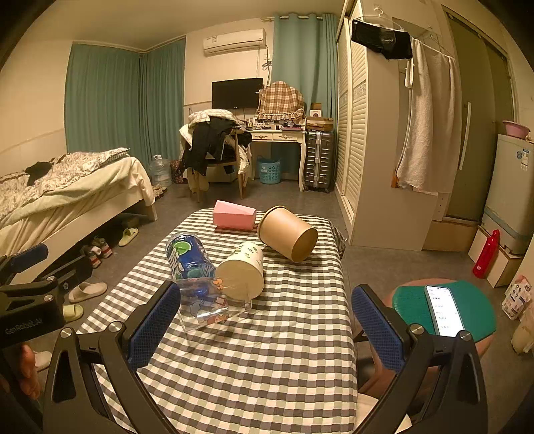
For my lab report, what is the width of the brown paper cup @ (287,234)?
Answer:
~7 cm
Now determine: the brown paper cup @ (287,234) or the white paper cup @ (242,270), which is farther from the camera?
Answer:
The brown paper cup
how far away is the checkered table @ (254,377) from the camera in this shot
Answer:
~18 cm
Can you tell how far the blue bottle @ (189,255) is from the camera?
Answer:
~29 cm
